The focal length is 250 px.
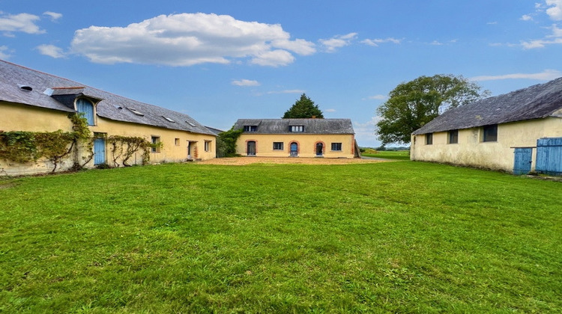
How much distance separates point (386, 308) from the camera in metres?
2.18

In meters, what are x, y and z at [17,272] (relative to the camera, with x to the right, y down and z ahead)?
(-2.70, 1.19, 2.57)

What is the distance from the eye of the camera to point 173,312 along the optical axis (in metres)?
2.08

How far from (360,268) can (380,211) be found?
2565 millimetres

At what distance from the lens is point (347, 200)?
19.7 ft

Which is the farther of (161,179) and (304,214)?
(161,179)

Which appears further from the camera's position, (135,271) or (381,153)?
(381,153)

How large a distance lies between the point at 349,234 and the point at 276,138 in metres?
29.9

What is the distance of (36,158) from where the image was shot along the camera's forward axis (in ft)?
34.3

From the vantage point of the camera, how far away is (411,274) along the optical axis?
106 inches

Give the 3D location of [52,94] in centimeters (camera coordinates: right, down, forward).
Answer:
(-1151, -316, 1263)

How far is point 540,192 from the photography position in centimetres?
748

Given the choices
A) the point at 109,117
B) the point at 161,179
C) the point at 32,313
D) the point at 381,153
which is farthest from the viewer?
the point at 381,153

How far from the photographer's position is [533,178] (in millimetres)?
11172

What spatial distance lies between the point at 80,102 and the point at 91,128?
1.40m

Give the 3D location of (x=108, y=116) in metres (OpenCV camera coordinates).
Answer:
(-9.99, -2.36, 14.48)

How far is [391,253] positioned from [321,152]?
97.4 feet

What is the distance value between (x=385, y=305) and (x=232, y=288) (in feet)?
4.57

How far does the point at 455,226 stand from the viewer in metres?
4.27

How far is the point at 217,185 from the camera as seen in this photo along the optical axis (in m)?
7.75

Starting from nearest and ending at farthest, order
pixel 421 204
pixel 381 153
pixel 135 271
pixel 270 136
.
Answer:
pixel 135 271
pixel 421 204
pixel 270 136
pixel 381 153

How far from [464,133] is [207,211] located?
1927 centimetres

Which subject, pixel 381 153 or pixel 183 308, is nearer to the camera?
pixel 183 308
